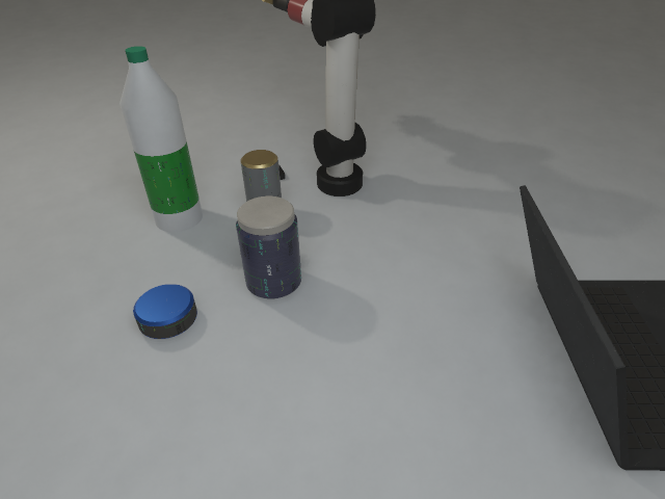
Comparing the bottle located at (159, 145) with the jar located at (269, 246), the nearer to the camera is the jar.
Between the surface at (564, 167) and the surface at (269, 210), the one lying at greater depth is the surface at (564, 167).
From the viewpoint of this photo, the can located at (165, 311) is 69.2 centimetres away.
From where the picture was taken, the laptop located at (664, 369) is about 62.8 centimetres away.
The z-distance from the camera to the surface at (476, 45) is 175.2 centimetres.
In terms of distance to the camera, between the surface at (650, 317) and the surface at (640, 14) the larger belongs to the surface at (640, 14).
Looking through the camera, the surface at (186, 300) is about 70.8 centimetres away.
